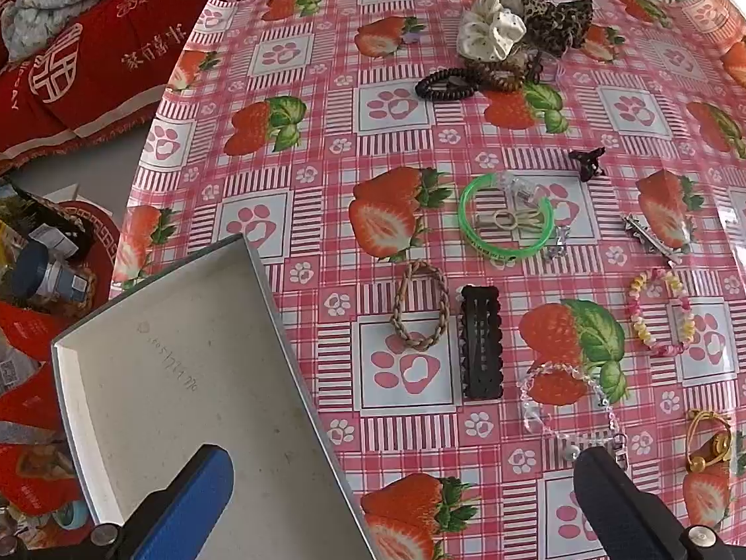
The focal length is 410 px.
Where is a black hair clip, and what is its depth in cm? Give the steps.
Position in the image: (480, 342)
Edges: (479, 286), (482, 400)
Apparent span = sqrt((482 - 479)^2 + (400 - 286)^2) = 114 px
Actual span: about 8.2 cm
Depth = focal length * actual span / apparent span = 410 * 8.2 / 114 = 29.5 cm
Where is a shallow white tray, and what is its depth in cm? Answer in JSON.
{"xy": [185, 342], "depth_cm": 30.1}
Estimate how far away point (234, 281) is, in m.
0.310
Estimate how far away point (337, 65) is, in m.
0.371
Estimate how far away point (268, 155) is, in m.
0.344
